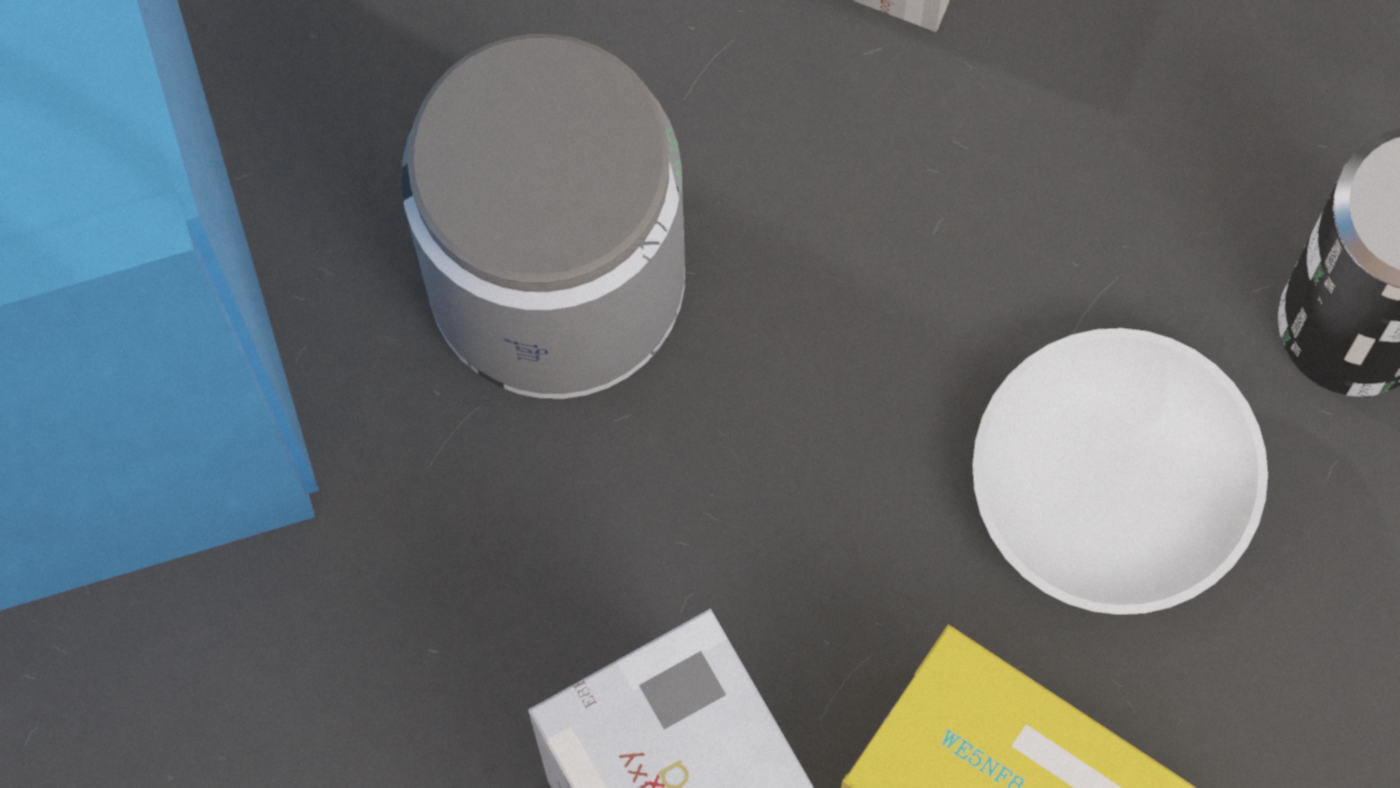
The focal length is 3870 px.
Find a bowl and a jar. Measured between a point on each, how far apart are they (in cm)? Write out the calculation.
Bowl: at (1120, 471), depth ≈ 129.9 cm
Jar: at (547, 215), depth ≈ 118.8 cm
Offset in the image plane ≈ 20.5 cm
Depth offset = 129.9 - 118.8 = 11.1 cm
Distance = sqrt(offset in the image plane^2 + depth offset^2) = sqrt(20.5^2 + 11.1^2) = 23.3 cm
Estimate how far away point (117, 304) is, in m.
1.03
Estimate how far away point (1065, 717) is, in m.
1.20
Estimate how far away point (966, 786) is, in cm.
119.5
